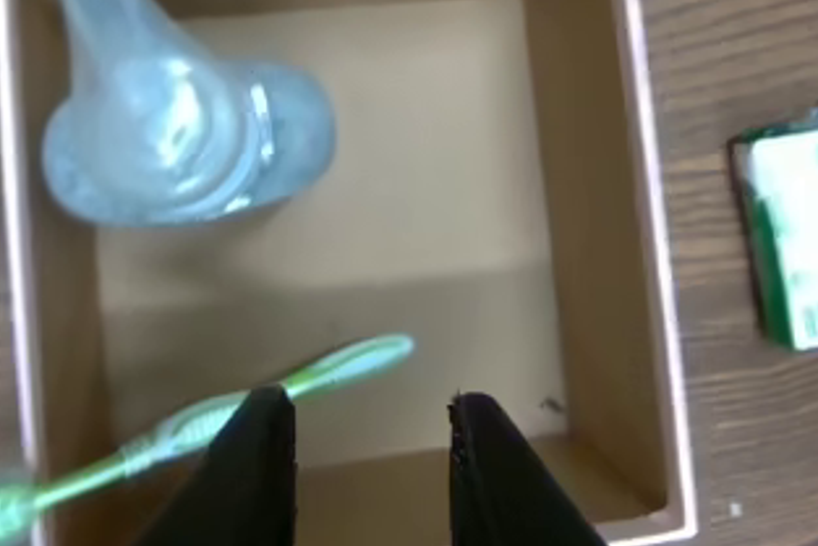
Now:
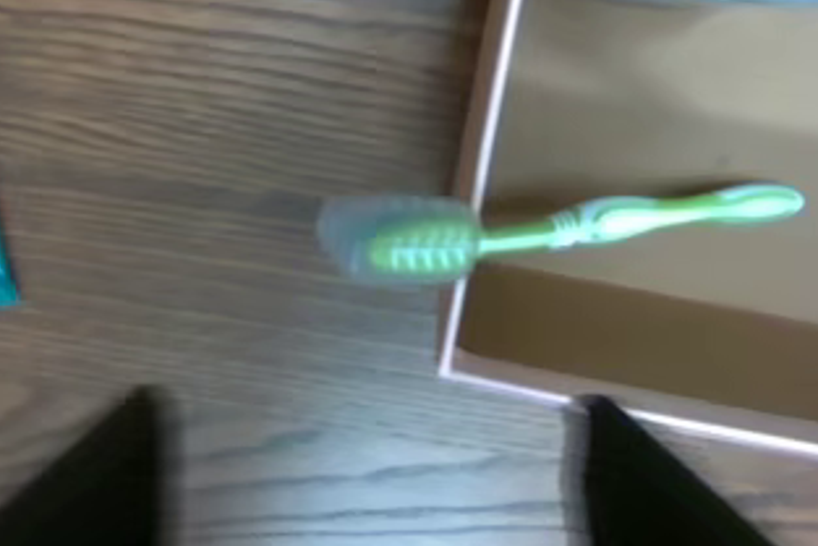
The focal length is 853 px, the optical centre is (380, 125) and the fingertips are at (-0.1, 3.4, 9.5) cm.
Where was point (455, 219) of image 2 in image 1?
[3, 486]
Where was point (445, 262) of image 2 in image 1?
out of view
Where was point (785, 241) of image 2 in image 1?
[406, 382]
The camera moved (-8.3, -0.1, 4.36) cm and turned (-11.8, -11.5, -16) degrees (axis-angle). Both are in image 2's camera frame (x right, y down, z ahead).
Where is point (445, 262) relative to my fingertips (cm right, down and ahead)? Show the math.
Same point in image 1: out of view, so can't triangulate
Estimated depth ≈ 18.6 cm
Right of the camera = (x − centre x) × depth / focal length = (445 − 380) × 18.6 / 853 = 1.4 cm
Down from the camera = (y − centre y) × depth / focal length = (262 − 125) × 18.6 / 853 = 3.0 cm
From the fingertips = (right, down, depth) − fingertips = (1.4, 3.0, 18.6) − (-0.1, 3.4, 9.5) = (1.5, -0.4, 9.1) cm
Between the fingers? no
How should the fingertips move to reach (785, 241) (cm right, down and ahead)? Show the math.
Same point in image 1: (406, 382)
Lens distortion: small
With the camera's turn undone = (406, 382) rotated by (11.8, 11.5, 16) degrees = (527, 225)
Disparity in x = 527 − 785 = -258 px
Pixels from centre = 527 − 380 = 147 px
Depth = (focal length × move right − pixels from centre × move ahead) / disparity = (853 × (-8.3) − 147 × 4.36) / (-258) = (-7079.9 − 640.92) / (-258) = -7720.82 / (-258) = 29.9 cm
Right of the camera = (x − centre x) × depth / focal length = (785 − 380) × 29.9 / 853 = 14.2 cm
Down from the camera = (y − centre y) × depth / focal length = (241 − 125) × 29.9 / 853 = 4.1 cm
From the fingertips = (right, down, depth) − fingertips = (14.2, 4.1, 29.9) − (-0.1, 3.4, 9.5) = (14.3, 0.7, 20.4) cm
Between the fingers? no
